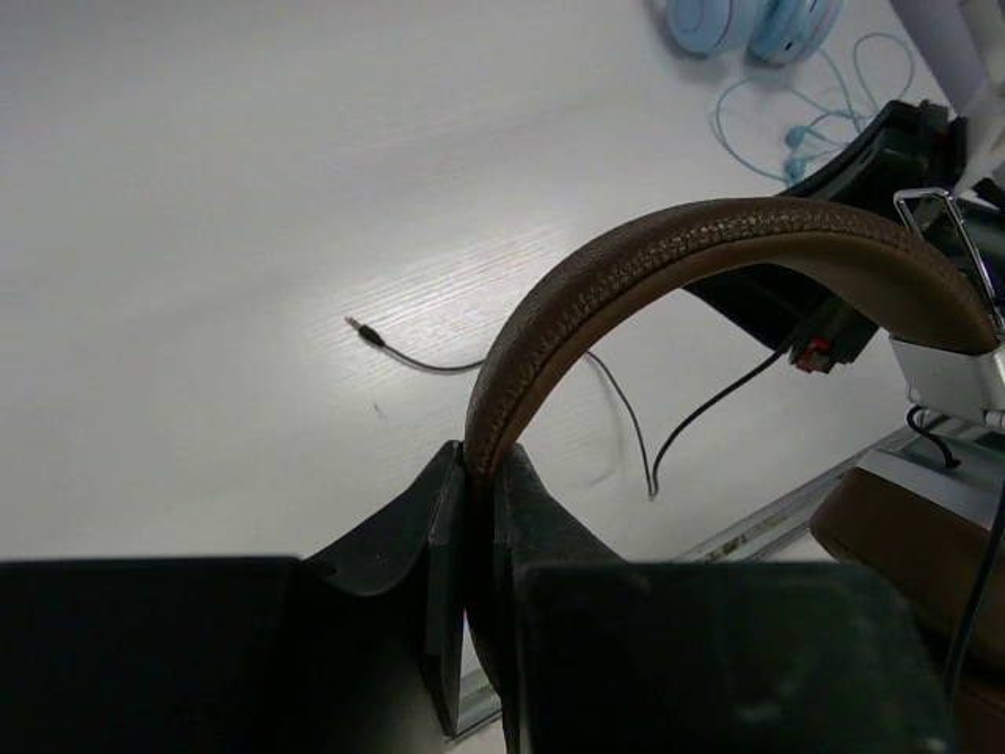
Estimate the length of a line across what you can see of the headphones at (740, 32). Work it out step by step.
Actual span ≈ 13.8 cm
Endpoints: (671, 32), (828, 32)
Apparent span = 828 - 671 = 157 px
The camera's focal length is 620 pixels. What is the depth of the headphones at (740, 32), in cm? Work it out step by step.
Depth = focal length · actual span / apparent span = 620 · 13.8 / 157 = 54.5 cm
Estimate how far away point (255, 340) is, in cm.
42.1
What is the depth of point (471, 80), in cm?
51.1
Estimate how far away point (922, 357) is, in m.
0.157
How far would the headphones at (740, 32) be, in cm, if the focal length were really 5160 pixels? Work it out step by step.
Depth = focal length · actual span / apparent span = 5160 · 13.8 / 157 = 453.6 cm
